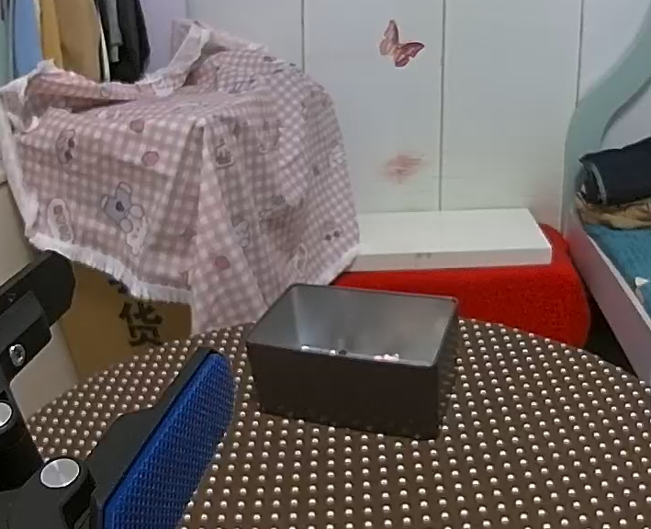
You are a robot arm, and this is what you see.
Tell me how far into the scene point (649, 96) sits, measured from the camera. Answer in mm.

The camera is 1452 millimetres from point (649, 96).

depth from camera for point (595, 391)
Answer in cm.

41.5 centimetres from the camera.

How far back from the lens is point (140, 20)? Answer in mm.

Somewhere near 1441 millimetres.

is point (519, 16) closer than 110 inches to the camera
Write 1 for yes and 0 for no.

1

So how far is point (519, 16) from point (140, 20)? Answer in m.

roughly 1.082 metres

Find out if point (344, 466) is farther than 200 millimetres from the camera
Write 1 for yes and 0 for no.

1

